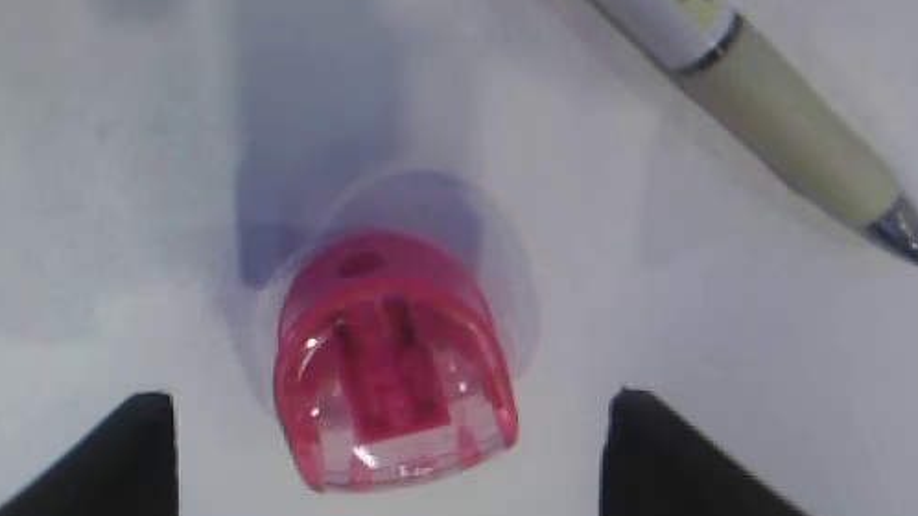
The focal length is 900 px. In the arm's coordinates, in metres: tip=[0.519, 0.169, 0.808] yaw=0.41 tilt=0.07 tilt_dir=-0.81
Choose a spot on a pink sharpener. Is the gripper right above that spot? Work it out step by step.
Pink sharpener: pixel (395, 362)
Spot straight below the gripper: (388, 374)
Error right in the image ≈ 0.001 m
Error up in the image ≈ 0.002 m
Image right, in the arm's axes = (cos(yaw), sin(yaw)) = (cos(0.41), sin(0.41)) = (0.917, 0.399)
Image up, in the arm's axes = (-sin(yaw), cos(yaw)) = (-0.399, 0.917)
Move = error right × image right + error up × image up = 0.001 × (0.917, 0.399) + 0.002 × (-0.399, 0.917) = (0.000, 0.002) m
Goal = tip + move = (0.519, 0.169) + (0.000, 0.002) = (0.519, 0.171) m
Length of the move = √(0.000² + 0.002²) = 0.002 m
Lined up (within 0.02 m)? 0.002 < 0.02, so yes
